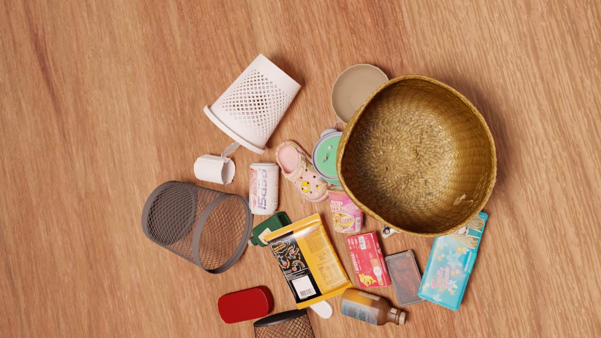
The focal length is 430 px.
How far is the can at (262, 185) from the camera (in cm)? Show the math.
Edges: (264, 162), (263, 215)
Actual span ~ 14.3 cm
Apparent span = sqrt((264 - 263)**2 + (215 - 162)**2) = 53 px
Depth = focal length * actual span / apparent span = 430 * 14.3 / 53 = 116.0 cm
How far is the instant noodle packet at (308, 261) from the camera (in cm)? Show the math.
Edges: (290, 224), (326, 300)
Actual span ~ 21.8 cm
Apparent span = sqrt((326 - 290)**2 + (300 - 224)**2) = 84 px
Depth = focal length * actual span / apparent span = 430 * 21.8 / 84 = 111.6 cm
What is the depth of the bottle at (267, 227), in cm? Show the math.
Edges: (249, 243), (288, 217)
Actual span ~ 13.0 cm
Apparent span = sqrt((288 - 249)**2 + (243 - 217)**2) = 47 px
Depth = focal length * actual span / apparent span = 430 * 13.0 / 47 = 118.9 cm
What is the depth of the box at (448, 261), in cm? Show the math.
Edges: (483, 211), (451, 310)
Actual span ~ 23.3 cm
Apparent span = sqrt((483 - 451)**2 + (310 - 211)**2) = 104 px
Depth = focal length * actual span / apparent span = 430 * 23.3 / 104 = 96.3 cm
